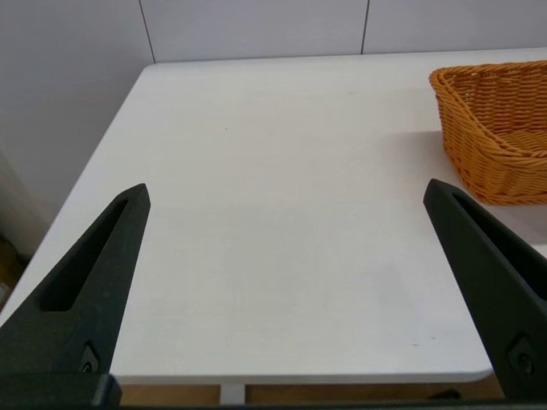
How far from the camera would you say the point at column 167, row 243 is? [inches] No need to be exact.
approx. 14 in
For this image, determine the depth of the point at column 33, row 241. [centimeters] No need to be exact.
approx. 104 cm
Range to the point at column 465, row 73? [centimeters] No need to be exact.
approx. 46 cm
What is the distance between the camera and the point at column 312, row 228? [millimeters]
approx. 382 mm
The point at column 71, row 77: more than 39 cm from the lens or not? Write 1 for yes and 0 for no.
1
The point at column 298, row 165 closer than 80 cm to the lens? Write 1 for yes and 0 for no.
1
